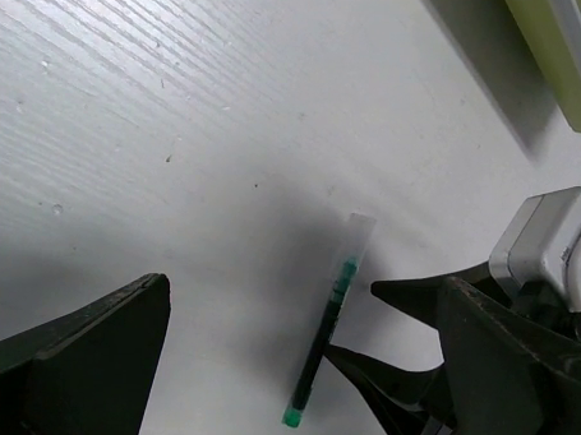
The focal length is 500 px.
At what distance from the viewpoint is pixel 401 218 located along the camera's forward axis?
330mm

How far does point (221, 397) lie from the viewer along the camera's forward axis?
28.2 cm

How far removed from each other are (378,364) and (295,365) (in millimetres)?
67

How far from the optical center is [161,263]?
0.785 feet

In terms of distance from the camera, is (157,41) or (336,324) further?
(336,324)

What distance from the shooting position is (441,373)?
204 mm

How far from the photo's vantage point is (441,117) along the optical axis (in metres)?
0.33

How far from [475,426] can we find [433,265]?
26.4cm

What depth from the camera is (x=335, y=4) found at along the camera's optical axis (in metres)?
0.26

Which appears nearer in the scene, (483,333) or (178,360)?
(483,333)

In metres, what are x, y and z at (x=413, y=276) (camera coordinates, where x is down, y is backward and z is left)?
(0.042, -0.354, -0.088)

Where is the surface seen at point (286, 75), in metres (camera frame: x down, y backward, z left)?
(-0.070, -0.251, 0.002)

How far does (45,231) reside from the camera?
0.678 feet

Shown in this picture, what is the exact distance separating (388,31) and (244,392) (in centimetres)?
22.3

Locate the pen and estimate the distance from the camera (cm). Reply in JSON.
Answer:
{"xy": [321, 338], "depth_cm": 31.2}

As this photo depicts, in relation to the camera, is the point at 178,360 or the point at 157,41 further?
the point at 178,360

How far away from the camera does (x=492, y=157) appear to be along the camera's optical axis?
0.37 m

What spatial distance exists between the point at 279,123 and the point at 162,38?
0.227ft
